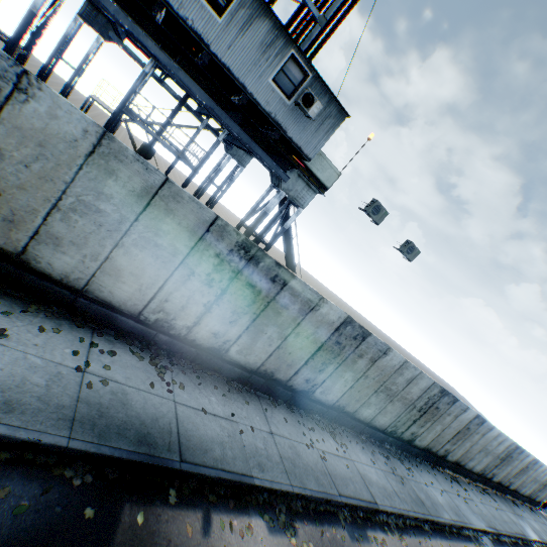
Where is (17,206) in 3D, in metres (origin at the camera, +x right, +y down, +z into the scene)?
(-4.37, -1.14, 5.58)

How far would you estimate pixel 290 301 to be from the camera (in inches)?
332

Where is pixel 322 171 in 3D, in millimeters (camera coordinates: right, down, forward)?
(1872, -3873, 12320)

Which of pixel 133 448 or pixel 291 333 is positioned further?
pixel 291 333

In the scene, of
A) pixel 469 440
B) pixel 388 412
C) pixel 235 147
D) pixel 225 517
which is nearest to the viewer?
pixel 225 517

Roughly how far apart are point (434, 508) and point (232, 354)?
33.1 ft

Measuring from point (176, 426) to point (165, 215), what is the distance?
4100mm

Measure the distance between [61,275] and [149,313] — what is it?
188cm

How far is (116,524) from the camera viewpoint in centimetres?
428

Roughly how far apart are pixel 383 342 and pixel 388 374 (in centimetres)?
170

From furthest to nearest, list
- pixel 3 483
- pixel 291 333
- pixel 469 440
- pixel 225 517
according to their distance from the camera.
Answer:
pixel 469 440, pixel 291 333, pixel 225 517, pixel 3 483

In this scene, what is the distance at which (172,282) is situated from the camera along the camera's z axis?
712 centimetres

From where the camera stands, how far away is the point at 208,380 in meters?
8.16

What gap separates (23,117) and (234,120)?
6.84 metres

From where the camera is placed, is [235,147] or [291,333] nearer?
[291,333]

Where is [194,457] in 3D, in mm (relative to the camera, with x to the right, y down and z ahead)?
(-1439, 3367, 5845)

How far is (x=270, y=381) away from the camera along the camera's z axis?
954 cm

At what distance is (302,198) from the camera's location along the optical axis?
41.6 feet

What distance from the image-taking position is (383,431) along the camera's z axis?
1306cm

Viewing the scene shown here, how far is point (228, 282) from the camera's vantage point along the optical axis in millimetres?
7583

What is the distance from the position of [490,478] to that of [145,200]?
25833 millimetres

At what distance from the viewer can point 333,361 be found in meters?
10.1

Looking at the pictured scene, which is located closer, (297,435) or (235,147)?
(297,435)
